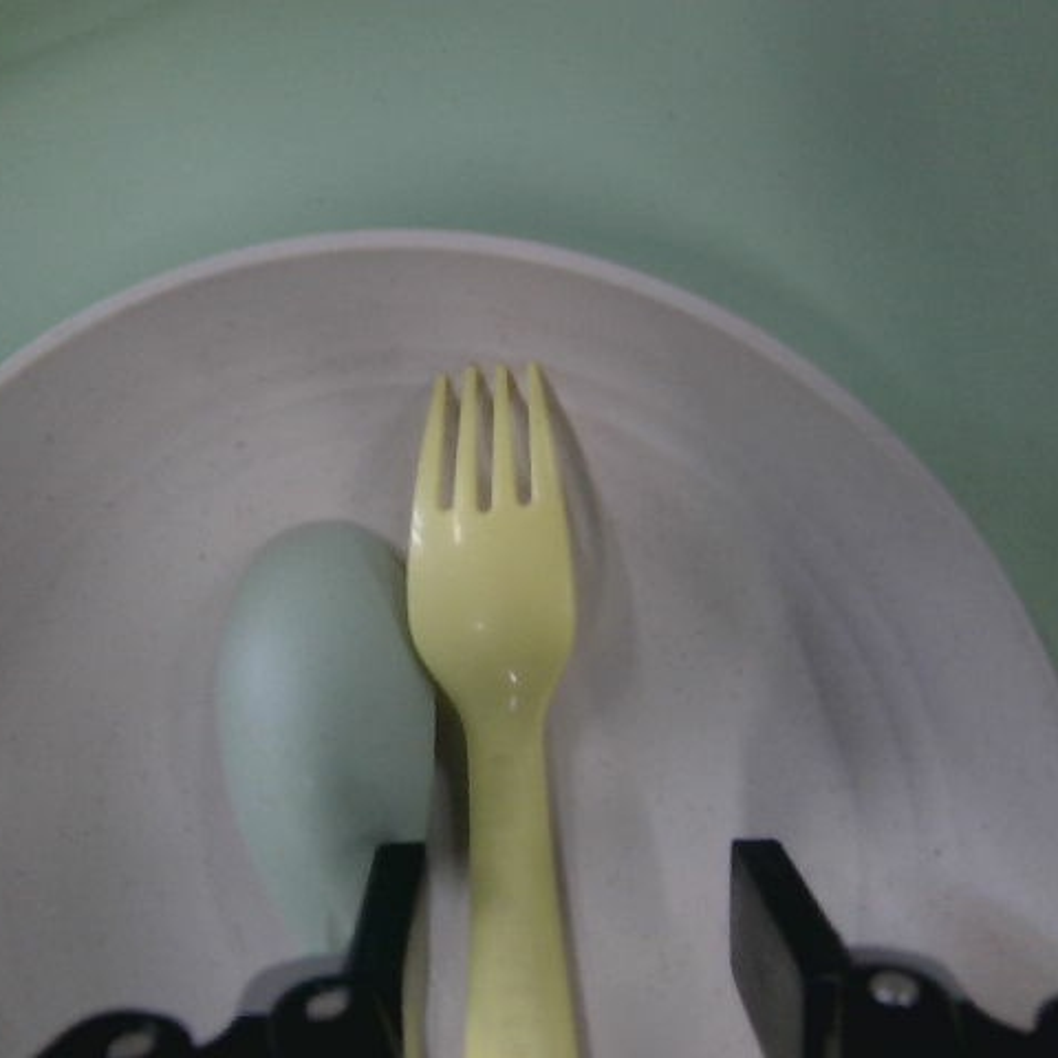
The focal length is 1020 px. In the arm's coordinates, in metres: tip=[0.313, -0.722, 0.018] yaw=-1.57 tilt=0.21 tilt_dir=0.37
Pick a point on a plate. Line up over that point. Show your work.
Plate: pixel (812, 666)
Where the gripper would land: (578, 880)
Offset right in the image: about 0.040 m
Offset up in the image: about 0.035 m
Image right, in the arm's axes = (cos(yaw), sin(yaw)) = (cos(-1.57), sin(-1.57)) = (0.001, -1.000)
Image up, in the arm's axes = (-sin(yaw), cos(yaw)) = (1.000, 0.001)
Move = offset right * image right + offset up * image up = 0.040 * (0.001, -1.000) + 0.035 * (1.000, 0.001) = (0.035, -0.040) m
Target = tip + move = (0.313, -0.722) + (0.035, -0.040) = (0.348, -0.762) m
Length of the move = sqrt(0.035^2 + (-0.040)^2) = 0.053 m
Lined up already (within 0.02 m)? 0.053 >= 0.02, so no
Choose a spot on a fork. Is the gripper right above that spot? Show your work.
Fork: pixel (488, 556)
Where the gripper would land: (578, 880)
Offset right in the image: about -0.012 m
Offset up in the image: about 0.054 m
Image right, in the arm's axes = (cos(yaw), sin(yaw)) = (cos(-1.57), sin(-1.57)) = (0.001, -1.000)
Image up, in the arm's axes = (-sin(yaw), cos(yaw)) = (1.000, 0.001)
Move = offset right * image right + offset up * image up = -0.012 * (0.001, -1.000) + 0.054 * (1.000, 0.001) = (0.054, 0.012) m
Target = tip + move = (0.313, -0.722) + (0.054, 0.012) = (0.367, -0.710) m
Length of the move = sqrt(0.054^2 + 0.012^2) = 0.055 m
Lined up (within 0.02 m)? 0.055 >= 0.02, so no
